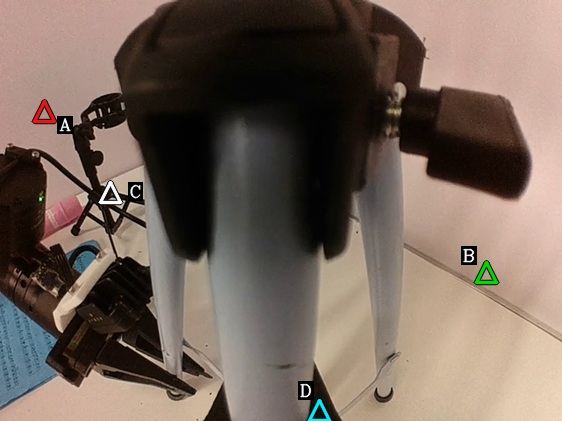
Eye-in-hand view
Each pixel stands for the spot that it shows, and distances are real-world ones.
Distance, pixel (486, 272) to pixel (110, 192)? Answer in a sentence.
The distance is about 58.3 cm.
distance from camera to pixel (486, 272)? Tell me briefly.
35.9 cm from the camera.
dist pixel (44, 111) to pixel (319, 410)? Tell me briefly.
65.8 cm or so.
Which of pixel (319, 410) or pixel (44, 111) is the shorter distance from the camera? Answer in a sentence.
That would be pixel (319, 410).
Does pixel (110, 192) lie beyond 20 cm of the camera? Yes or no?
Yes.
